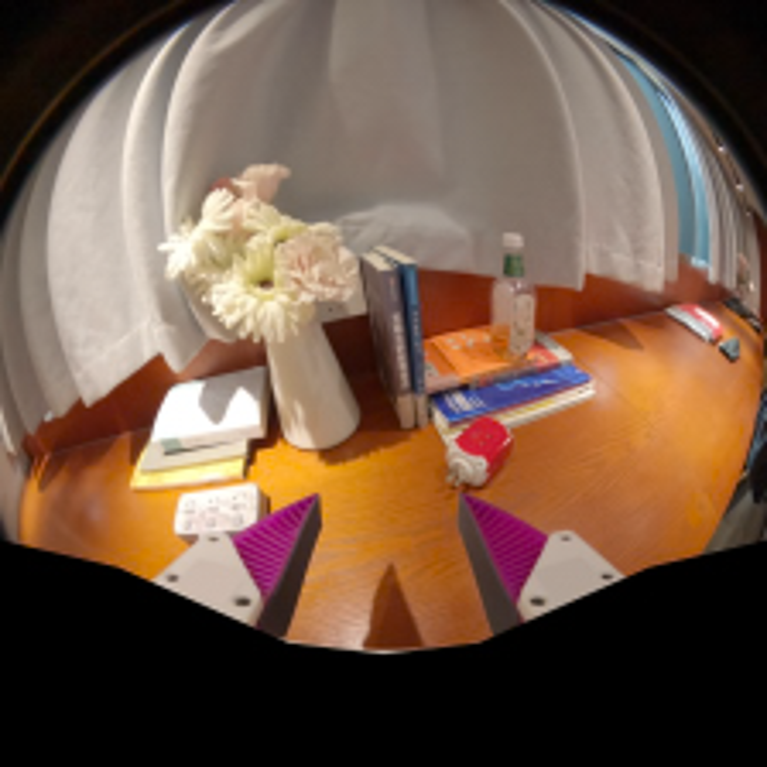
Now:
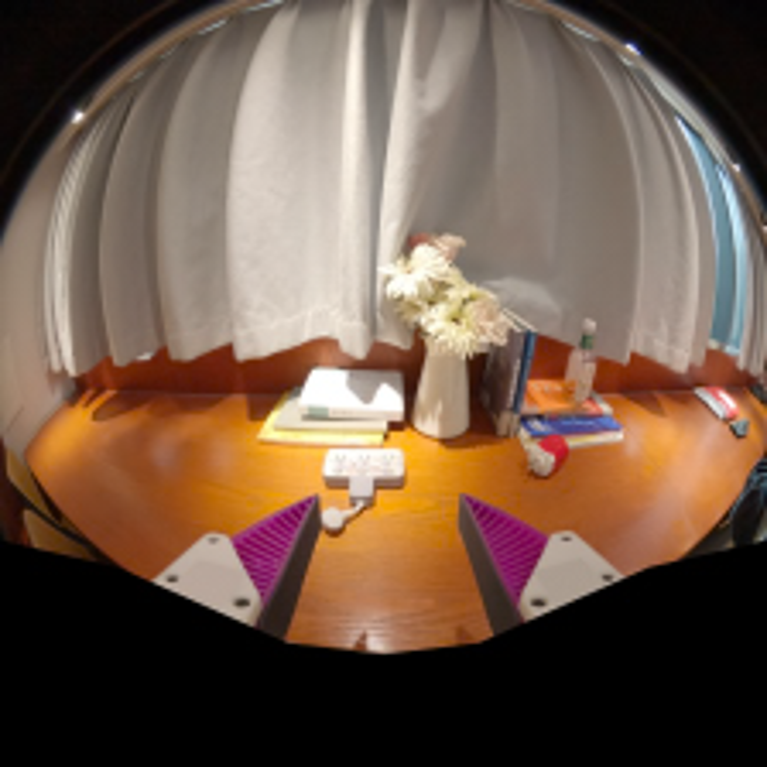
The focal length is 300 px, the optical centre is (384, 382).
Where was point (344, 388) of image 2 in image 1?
[196, 407]
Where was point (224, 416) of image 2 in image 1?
[112, 463]
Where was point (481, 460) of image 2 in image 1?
[376, 475]
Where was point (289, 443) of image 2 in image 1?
[155, 489]
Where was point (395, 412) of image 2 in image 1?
[252, 427]
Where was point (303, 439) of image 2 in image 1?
[165, 483]
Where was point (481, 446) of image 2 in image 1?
[377, 452]
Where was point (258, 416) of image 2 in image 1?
[135, 457]
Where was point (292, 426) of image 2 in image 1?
[156, 466]
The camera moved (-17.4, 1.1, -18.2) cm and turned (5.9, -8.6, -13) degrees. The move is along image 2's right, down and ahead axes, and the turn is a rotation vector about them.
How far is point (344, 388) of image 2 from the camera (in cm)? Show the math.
Same point in image 1: (196, 407)
Lens distortion: too large to triangulate
Depth by eye ≈ 66.8 cm
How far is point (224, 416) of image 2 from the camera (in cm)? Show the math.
Same point in image 1: (112, 463)
Lens distortion: too large to triangulate
Depth by eye ≈ 70.5 cm
